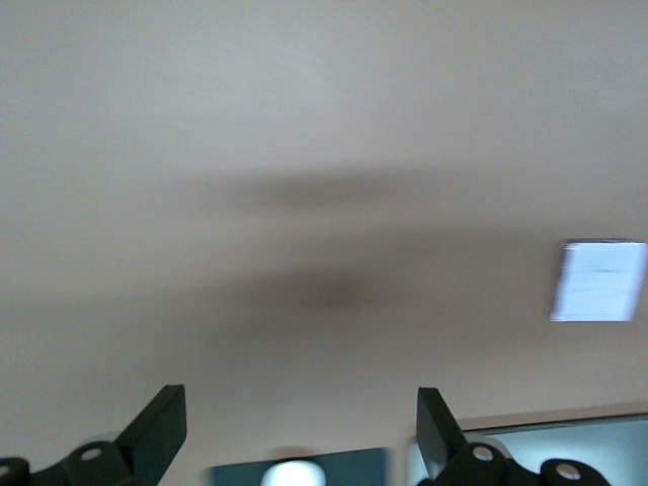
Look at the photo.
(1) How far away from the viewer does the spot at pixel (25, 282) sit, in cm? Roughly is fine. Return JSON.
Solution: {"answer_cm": 36}
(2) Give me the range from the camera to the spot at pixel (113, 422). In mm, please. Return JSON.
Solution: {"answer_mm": 407}
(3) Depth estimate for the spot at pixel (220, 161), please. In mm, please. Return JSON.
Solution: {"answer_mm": 338}
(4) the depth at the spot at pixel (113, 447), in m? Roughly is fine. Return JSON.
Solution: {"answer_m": 0.11}
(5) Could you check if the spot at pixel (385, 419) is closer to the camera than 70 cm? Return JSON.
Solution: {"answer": true}
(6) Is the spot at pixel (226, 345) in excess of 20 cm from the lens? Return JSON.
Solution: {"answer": true}
